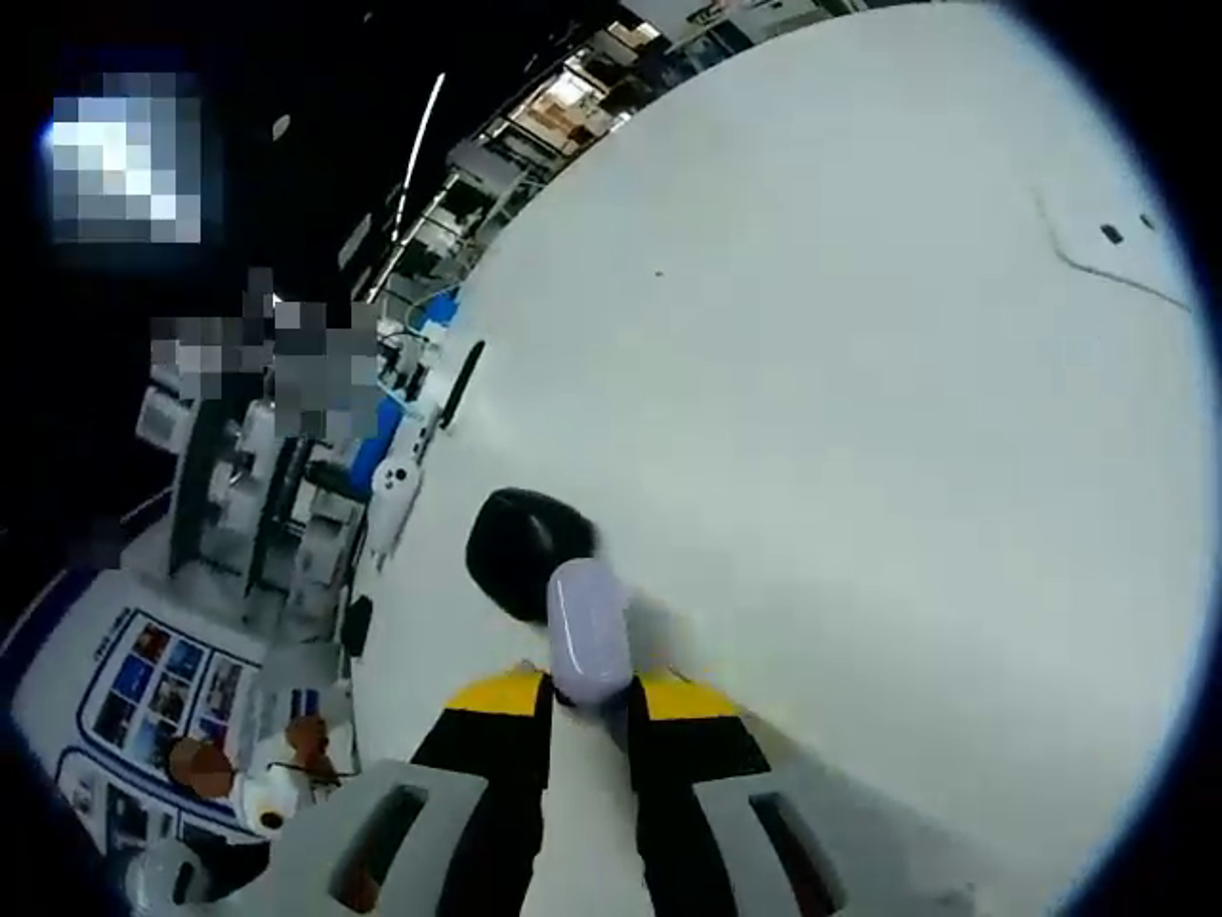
How wide is the pale lilac earbud case at (589, 627) from the gripper's point of view? Roughly is fine. Tell me briefly.
=> Maybe 23 millimeters.
Which is the far one, the black rounded case at (520, 553) or the pale lilac earbud case at (589, 627)? Answer in a sentence.
=> That would be the black rounded case.
